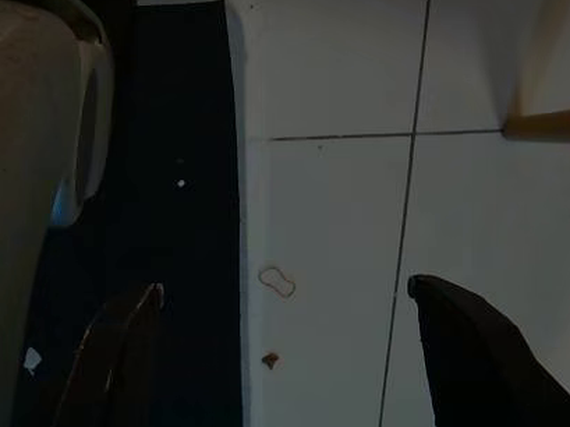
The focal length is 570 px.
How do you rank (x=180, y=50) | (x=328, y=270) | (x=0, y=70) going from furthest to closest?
(x=328, y=270)
(x=180, y=50)
(x=0, y=70)

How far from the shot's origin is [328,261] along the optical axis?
2.263 ft

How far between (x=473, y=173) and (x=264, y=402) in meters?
0.396

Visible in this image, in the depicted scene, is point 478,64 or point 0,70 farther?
point 478,64

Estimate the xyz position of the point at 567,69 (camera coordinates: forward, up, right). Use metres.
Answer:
(0.659, 0.161, 0.315)

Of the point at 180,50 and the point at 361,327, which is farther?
the point at 361,327

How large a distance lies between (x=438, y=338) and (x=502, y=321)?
0.57 inches

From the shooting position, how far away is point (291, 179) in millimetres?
638

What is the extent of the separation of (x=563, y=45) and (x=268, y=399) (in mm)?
556

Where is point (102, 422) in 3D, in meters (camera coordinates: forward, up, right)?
(0.070, -0.026, -0.023)

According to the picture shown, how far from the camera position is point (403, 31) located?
2.005ft

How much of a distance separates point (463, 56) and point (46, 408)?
2.082ft

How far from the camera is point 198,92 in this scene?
1.903 feet

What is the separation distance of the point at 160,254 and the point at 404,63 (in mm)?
341

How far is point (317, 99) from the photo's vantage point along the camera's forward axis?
61.2cm

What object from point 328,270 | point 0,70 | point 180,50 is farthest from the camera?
point 328,270

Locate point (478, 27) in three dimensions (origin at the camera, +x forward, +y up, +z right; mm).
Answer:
(626, 200, 207)

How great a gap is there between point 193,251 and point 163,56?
219 millimetres

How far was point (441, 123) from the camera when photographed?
0.649 meters

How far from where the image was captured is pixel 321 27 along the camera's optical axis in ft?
1.946

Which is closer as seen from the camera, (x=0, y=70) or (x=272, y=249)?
(x=0, y=70)

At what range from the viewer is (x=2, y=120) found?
0.348 feet

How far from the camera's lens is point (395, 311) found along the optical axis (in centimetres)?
73.9
